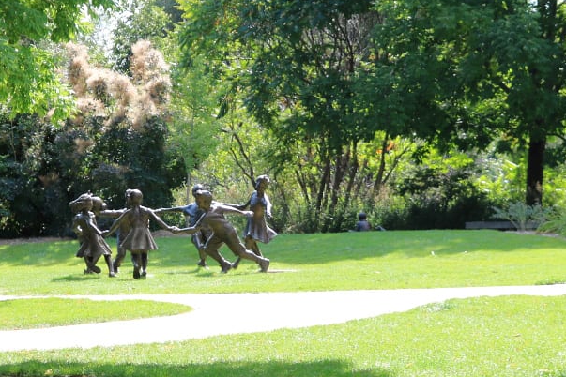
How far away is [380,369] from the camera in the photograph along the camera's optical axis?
8643mm

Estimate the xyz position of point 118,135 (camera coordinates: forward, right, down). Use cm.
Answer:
(3145, -454, -147)

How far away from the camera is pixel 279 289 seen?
1611 cm

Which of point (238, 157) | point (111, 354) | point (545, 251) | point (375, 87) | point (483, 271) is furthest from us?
point (238, 157)

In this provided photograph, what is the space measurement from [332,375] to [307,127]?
24.1 meters

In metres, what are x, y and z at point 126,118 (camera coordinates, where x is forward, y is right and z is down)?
(31.59, -4.35, -1.94)

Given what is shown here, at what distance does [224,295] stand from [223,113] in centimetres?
1949

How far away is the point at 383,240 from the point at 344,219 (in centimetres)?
630

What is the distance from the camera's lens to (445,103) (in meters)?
31.3

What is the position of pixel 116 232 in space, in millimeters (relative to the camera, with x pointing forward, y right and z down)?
(19776, -2883, 758)

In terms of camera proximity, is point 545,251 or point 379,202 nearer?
point 545,251

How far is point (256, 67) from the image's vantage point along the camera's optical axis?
109 ft

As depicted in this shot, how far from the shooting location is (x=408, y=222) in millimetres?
32048

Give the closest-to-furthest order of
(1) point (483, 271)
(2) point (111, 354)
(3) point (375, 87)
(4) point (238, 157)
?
(2) point (111, 354), (1) point (483, 271), (3) point (375, 87), (4) point (238, 157)

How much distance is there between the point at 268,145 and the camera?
3693cm

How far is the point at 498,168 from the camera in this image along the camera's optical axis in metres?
39.3

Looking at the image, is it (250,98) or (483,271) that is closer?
(483,271)

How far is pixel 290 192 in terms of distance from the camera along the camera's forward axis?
37465 mm

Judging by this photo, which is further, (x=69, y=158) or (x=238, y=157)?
(x=238, y=157)

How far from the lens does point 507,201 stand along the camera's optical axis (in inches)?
1266

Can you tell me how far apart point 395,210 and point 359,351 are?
22.9m

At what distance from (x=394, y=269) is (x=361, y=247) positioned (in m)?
5.49

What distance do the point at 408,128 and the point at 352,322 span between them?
19.3m
